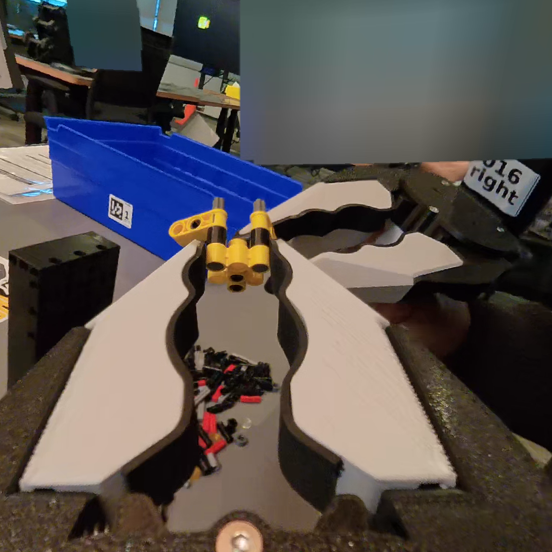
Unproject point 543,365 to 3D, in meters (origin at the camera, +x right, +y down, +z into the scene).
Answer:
(0.181, 0.061, 0.294)

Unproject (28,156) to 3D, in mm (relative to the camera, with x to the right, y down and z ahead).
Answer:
(-419, -203, 658)

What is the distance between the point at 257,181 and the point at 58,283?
1.431ft

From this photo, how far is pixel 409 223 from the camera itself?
0.24m

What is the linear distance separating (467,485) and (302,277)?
0.205ft

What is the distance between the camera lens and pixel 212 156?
634 mm

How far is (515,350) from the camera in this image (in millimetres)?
296

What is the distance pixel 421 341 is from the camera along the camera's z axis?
26.1 centimetres

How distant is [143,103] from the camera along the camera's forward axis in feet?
7.38

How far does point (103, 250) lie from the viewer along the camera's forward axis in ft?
0.75

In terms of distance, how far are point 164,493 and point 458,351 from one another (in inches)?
10.56

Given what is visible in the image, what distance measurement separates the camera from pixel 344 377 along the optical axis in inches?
3.25

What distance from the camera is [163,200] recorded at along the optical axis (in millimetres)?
438

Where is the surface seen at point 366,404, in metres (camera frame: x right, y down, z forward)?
(0.016, 0.024, 0.077)

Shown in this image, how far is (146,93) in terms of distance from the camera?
87.33 inches
